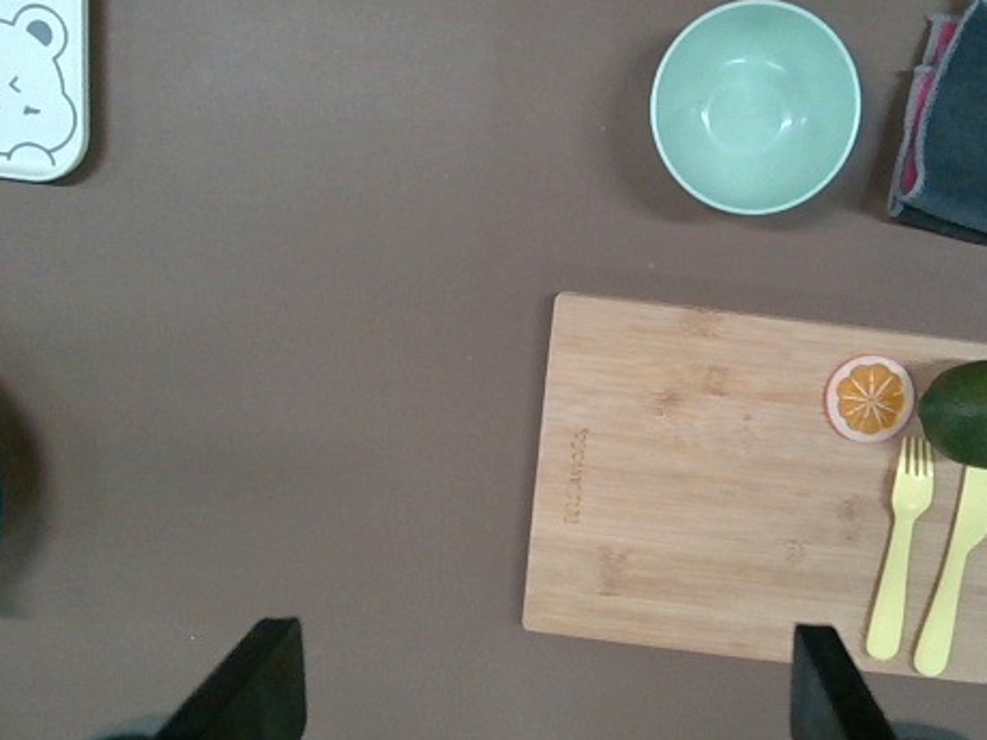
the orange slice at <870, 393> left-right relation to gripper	right
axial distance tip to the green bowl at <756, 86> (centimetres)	36.7
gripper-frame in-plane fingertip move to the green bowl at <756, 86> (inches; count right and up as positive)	4.1, 6.9
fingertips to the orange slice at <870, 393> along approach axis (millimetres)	371
